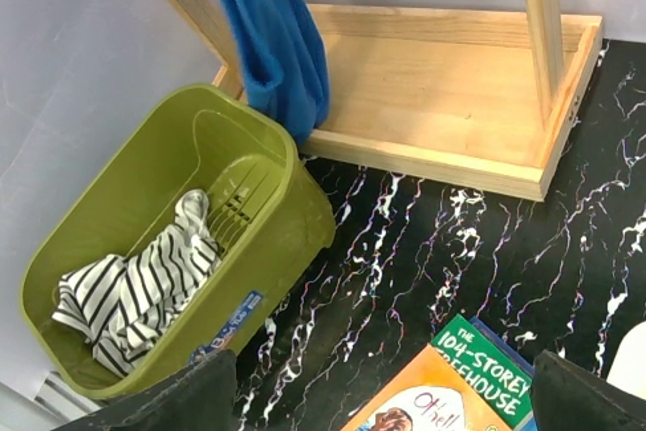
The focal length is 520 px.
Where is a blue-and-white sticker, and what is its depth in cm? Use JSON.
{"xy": [251, 301], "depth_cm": 64.2}
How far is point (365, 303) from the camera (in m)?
0.676
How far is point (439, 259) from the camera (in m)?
0.659
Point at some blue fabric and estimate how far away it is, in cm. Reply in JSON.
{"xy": [280, 45], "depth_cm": 58.7}
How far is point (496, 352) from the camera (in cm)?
54.4
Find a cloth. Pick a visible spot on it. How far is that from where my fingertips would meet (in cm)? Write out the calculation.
Where the fingertips would meet: pixel (378, 361), depth ≈ 14.9 cm
Cloth: pixel (121, 301), depth ≈ 68.4 cm
Forward = object depth − fingertip depth = 68.4 − 14.9 = 53.5 cm
Right of the fingertips ≈ -34.7 cm
Down from the fingertips ≈ -0.8 cm
Distance = √(forward² + right² + down²) = √(53.5² + (-34.7)² + (-0.8)²) = 63.8 cm
